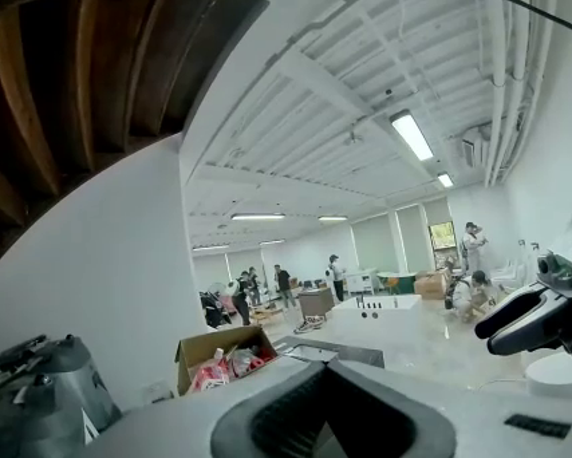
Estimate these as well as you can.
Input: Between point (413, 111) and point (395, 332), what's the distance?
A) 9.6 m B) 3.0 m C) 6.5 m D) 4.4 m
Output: B
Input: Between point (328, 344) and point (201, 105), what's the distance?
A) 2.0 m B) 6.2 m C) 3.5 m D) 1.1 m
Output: A
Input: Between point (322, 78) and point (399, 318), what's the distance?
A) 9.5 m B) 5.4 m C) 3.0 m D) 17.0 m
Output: C
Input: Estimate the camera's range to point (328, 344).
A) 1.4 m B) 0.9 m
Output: A
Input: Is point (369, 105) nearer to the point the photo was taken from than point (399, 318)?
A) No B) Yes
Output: B
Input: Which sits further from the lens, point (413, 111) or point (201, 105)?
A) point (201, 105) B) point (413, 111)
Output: B
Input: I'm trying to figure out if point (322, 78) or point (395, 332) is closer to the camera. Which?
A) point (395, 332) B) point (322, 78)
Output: B
